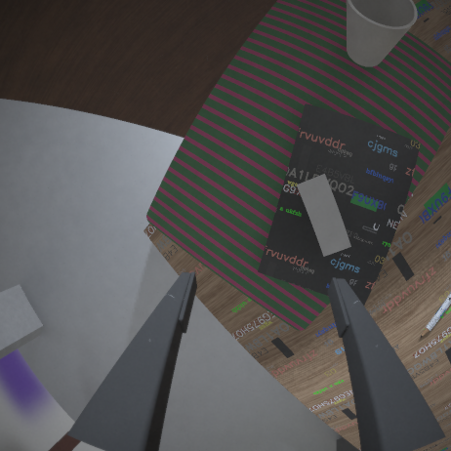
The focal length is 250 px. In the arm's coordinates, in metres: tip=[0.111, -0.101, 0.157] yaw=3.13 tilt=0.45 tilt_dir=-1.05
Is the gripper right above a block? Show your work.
Block: pixel (324, 215)
Where the gripper would land: (289, 229)
Offset right in the image ≈ 0.037 m
Offset up in the image ≈ 0.022 m
Image right, in the arm's axes = (cos(yaw), sin(yaw)) = (cos(3.13), sin(3.13)) = (-1.000, 0.012)
Image up, in the arm's axes = (-sin(yaw), cos(yaw)) = (-0.012, -1.000)
Move = offset right × image right + offset up × image up = 0.037 × (-1.000, 0.012) + 0.022 × (-0.012, -1.000) = (-0.037, -0.022) m
Goal = tip + move = (0.111, -0.101) + (-0.037, -0.022) = (0.074, -0.123) m
Length of the move = √((-0.037)² + (-0.022)²) = 0.043 m
Lined up (within 0.02 m)? 0.043 ≥ 0.02, so no
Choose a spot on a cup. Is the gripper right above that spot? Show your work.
Cup: pixel (374, 35)
Where the gripper would land: (289, 229)
Offset right in the image ≈ 0.080 m
Offset up in the image ≈ 0.202 m
Image right, in the arm's axes = (cos(yaw), sin(yaw)) = (cos(3.13), sin(3.13)) = (-1.000, 0.012)
Image up, in the arm's axes = (-sin(yaw), cos(yaw)) = (-0.012, -1.000)
Move = offset right × image right + offset up × image up = 0.080 × (-1.000, 0.012) + 0.202 × (-0.012, -1.000) = (-0.082, -0.201) m
Goal = tip + move = (0.111, -0.101) + (-0.082, -0.201) = (0.029, -0.302) m
Length of the move = √((-0.082)² + (-0.201)²) = 0.217 m
Lined up (within 0.02 m)? 0.217 ≥ 0.02, so no
